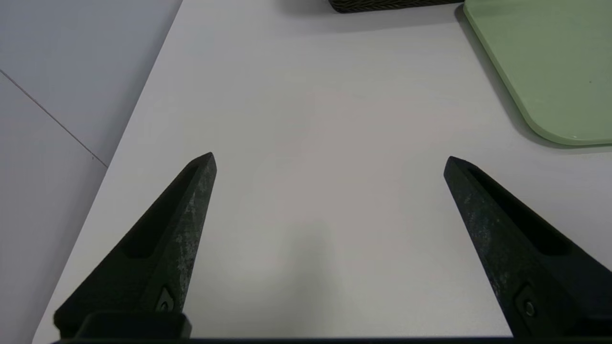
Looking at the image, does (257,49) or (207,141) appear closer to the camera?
(207,141)

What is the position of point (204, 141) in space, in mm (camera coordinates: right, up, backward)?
(-108, 35, -328)

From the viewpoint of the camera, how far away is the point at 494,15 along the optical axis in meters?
0.399

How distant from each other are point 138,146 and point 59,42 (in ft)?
0.382

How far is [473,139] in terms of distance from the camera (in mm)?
291

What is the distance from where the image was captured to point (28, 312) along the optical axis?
9.73 inches

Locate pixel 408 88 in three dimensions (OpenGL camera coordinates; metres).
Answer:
(0.113, 0.095, -0.340)

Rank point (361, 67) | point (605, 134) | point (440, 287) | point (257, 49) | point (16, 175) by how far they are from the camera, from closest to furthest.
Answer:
point (440, 287) < point (16, 175) < point (605, 134) < point (361, 67) < point (257, 49)

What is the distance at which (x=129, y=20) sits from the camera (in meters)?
0.395

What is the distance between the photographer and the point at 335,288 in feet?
0.747

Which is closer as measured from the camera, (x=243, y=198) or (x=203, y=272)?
(x=203, y=272)

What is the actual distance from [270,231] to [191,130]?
0.517ft

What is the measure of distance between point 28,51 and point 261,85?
213 mm

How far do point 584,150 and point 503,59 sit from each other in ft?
0.447

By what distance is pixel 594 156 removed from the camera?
26.7 cm

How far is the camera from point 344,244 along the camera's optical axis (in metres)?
0.246

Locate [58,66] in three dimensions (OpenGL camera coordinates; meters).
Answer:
(-0.230, 0.100, -0.284)

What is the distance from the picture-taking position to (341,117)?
0.327 metres

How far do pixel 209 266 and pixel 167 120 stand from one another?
7.57 inches

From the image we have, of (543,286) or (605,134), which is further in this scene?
(605,134)

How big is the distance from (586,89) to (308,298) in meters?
0.344

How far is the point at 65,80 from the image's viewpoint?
0.292 metres

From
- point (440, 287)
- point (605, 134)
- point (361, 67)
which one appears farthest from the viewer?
point (361, 67)
